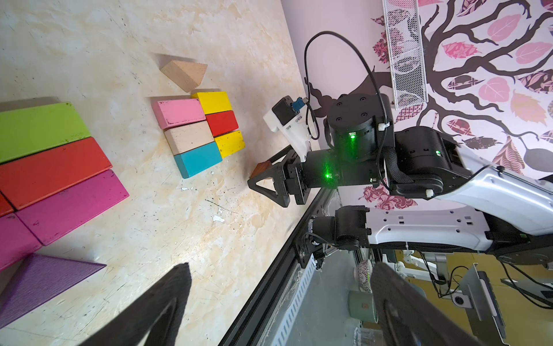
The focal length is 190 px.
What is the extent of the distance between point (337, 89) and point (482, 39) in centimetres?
37.9

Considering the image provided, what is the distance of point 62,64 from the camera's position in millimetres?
172

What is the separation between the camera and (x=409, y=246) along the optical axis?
38.9 cm

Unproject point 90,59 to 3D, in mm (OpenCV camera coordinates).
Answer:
(-184, -97, 189)

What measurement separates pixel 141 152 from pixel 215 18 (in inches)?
10.94

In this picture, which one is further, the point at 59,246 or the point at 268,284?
the point at 268,284

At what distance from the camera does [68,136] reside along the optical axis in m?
0.16

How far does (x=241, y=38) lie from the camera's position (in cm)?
41.2

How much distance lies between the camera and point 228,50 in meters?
0.37

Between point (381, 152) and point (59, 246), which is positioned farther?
point (381, 152)

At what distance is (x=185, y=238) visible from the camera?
0.788 ft

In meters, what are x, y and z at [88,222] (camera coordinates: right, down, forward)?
(-0.167, 0.046, 0.170)

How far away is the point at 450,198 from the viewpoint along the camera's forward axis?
255 millimetres

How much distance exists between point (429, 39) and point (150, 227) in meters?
0.77

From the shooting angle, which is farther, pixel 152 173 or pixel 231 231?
pixel 231 231

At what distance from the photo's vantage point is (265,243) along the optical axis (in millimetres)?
367

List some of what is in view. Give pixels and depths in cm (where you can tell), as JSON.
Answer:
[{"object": "green block", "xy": [39, 128]}, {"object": "purple triangle", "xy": [45, 284]}, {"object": "magenta block", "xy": [72, 203], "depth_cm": 15.3}]

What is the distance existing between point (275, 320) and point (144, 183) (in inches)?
12.33
